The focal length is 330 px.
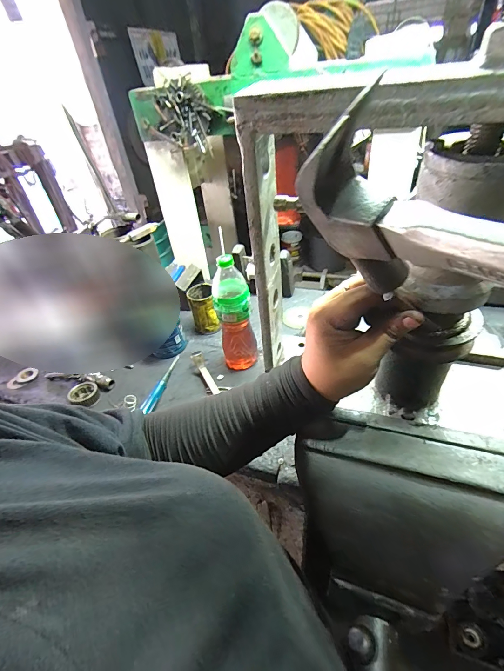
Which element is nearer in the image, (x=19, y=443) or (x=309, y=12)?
(x=19, y=443)

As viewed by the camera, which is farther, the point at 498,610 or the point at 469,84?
the point at 498,610

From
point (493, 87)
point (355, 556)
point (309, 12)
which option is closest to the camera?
point (493, 87)

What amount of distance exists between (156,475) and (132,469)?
0.055 feet

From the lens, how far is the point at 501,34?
0.160 metres

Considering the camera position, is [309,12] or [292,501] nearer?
[292,501]

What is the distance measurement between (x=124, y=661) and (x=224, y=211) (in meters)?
1.437

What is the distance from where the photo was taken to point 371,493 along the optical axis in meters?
0.282

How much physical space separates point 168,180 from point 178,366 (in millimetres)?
690

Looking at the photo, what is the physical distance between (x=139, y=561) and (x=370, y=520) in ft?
0.642

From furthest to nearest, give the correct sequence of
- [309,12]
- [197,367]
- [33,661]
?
[309,12], [197,367], [33,661]

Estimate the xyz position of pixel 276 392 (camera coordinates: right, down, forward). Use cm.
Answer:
(2.2, 5.2, 30.0)

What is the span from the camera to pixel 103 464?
21.9cm

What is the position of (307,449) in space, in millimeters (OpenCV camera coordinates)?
(52, 106, 308)

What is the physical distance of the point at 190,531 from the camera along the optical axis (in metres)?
0.194

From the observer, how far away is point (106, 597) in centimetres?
15.0

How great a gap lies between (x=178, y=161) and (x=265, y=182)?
906mm

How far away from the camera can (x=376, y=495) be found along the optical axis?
0.919ft

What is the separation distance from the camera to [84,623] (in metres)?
0.138

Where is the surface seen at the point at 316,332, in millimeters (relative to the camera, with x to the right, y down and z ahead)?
(50, -2, 254)

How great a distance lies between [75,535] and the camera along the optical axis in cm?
16.4

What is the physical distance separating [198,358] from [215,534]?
0.577 meters

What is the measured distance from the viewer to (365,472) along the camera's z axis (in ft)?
0.943
